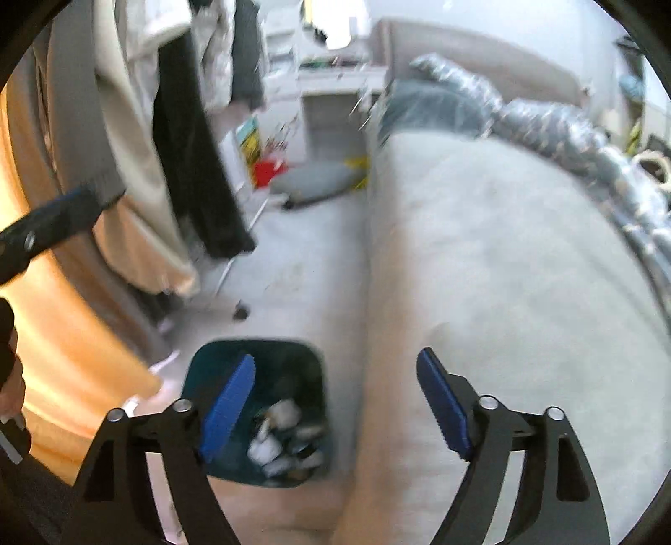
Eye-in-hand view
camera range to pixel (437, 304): 23.2 centimetres
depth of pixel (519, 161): 52.2 centimetres
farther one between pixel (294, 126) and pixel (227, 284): Pixel (294, 126)
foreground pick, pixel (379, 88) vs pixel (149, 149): Pixel (149, 149)
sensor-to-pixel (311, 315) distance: 76.4 centimetres
